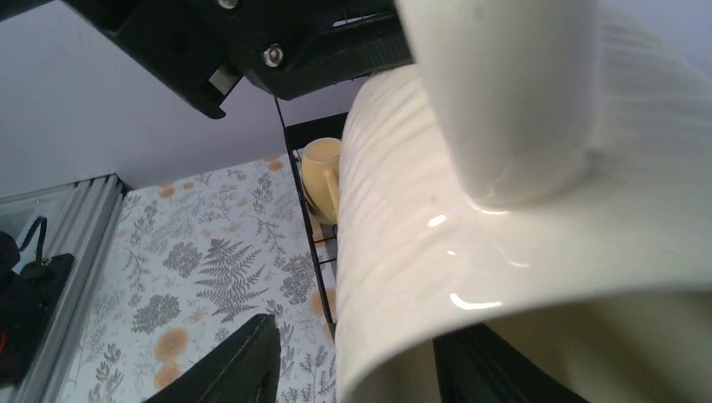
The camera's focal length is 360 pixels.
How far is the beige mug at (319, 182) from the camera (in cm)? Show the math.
True span ≈ 11.6 cm
Opposite edges: (319, 220), (321, 138)
Span in the image = √((321 - 319)² + (220 - 138)²) = 82 px
Depth = focal length · true span / span in the image = 360 · 11.6 / 82 = 50.9 cm
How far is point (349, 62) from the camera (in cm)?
9.9
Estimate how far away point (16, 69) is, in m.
0.564
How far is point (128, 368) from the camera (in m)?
0.425
